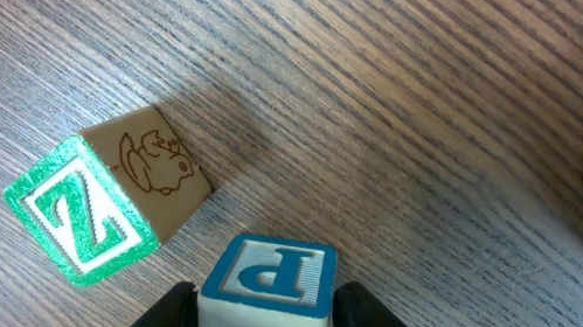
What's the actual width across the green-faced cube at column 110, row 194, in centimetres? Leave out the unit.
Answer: 2.9
